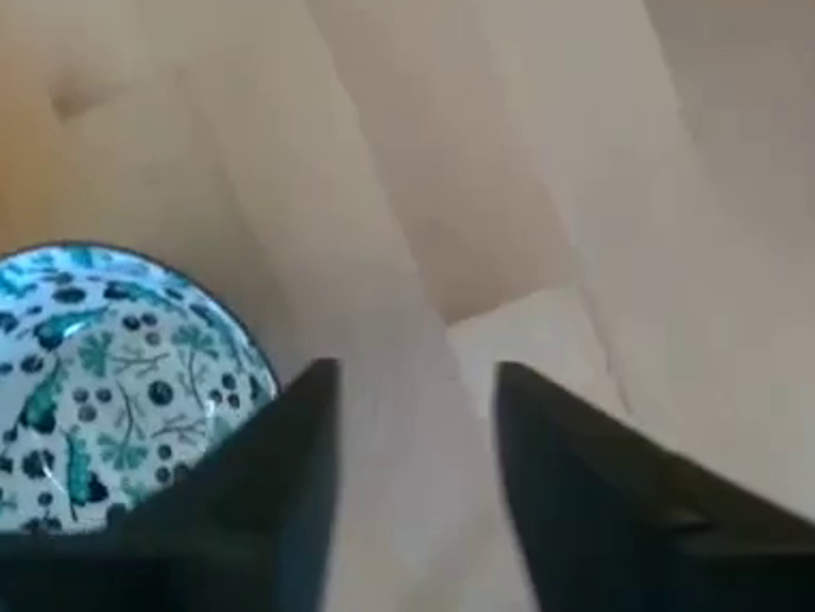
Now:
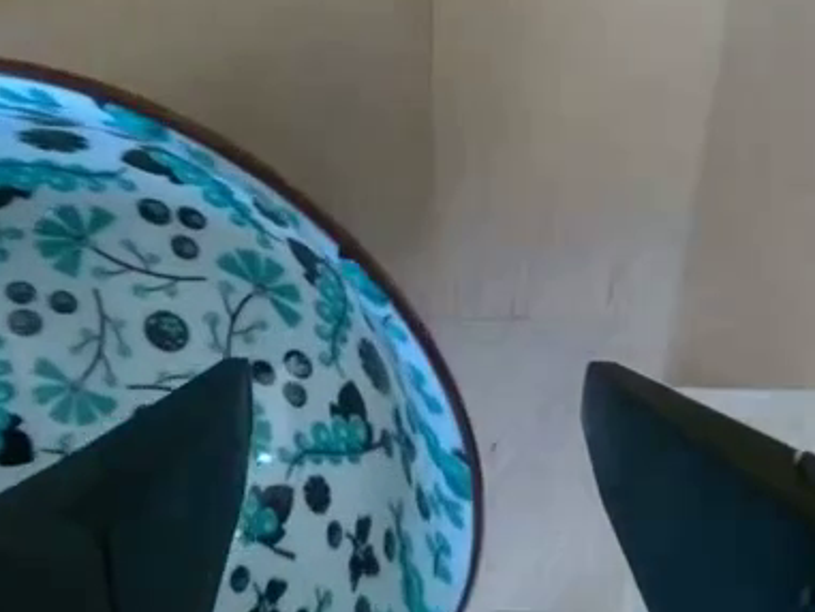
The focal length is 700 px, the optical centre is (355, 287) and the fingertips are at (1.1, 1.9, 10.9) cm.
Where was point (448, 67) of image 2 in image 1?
[266, 235]
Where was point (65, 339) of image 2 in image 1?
[110, 418]
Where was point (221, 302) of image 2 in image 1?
[181, 364]
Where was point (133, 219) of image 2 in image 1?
[123, 331]
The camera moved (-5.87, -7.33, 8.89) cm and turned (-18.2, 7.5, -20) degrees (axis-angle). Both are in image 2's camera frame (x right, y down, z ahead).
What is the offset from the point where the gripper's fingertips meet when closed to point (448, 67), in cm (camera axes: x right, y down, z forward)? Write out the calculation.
Same point in image 1: (266, 235)
Lens distortion: small
Without the rotation = (266, 235) rotated by (18.2, -7.5, 20) degrees = (228, -51)
Disparity in x = 228 - 448 = -220 px
Pixels from centre = 228 - 355 = -127 px
Depth = (focal length * move right - pixels from centre * move ahead) / disparity = (700 * (-5.87) - (-127) * 8.89) / (-220) = (-4109 - (-1129.03)) / (-220) = -2979.97 / (-220) = 13.5 cm
Right of the camera = (x - centre x) * depth / focal length = (448 - 355) * 13.5 / 700 = 1.8 cm
Down from the camera = (y - centre y) * depth / focal length = (67 - 287) * 13.5 / 700 = -4.2 cm
From the fingertips = (right, down, depth) - fingertips = (1.8, -4.2, 13.5) - (1.1, 1.9, 10.9) = (0.7, -6.1, 2.6) cm
Would the fingertips close on that exact spot? no
